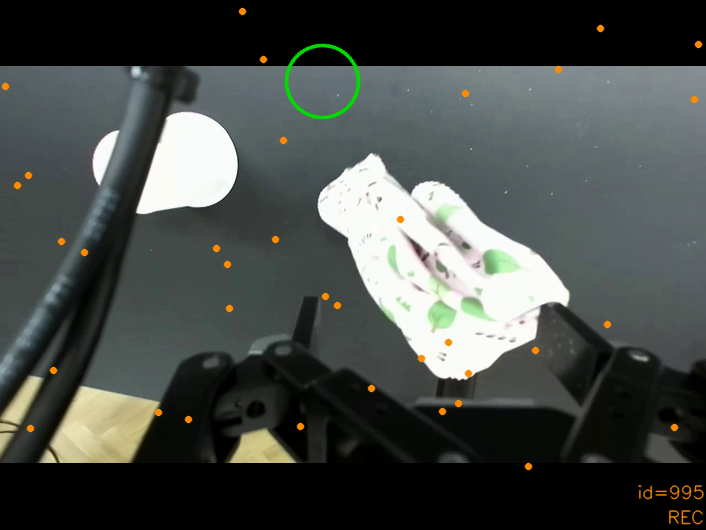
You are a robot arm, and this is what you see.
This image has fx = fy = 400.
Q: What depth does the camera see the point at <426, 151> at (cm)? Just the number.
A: 39.5
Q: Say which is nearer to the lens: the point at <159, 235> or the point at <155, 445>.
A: point at <155, 445>
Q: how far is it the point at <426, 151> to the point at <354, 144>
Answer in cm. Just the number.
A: 7.1
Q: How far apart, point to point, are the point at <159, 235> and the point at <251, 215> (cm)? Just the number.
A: 10.2
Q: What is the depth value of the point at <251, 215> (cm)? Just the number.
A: 41.9
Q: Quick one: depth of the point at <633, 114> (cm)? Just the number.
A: 38.0
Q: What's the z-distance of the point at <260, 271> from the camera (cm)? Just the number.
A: 44.0
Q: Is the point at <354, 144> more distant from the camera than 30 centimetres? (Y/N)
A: Y.
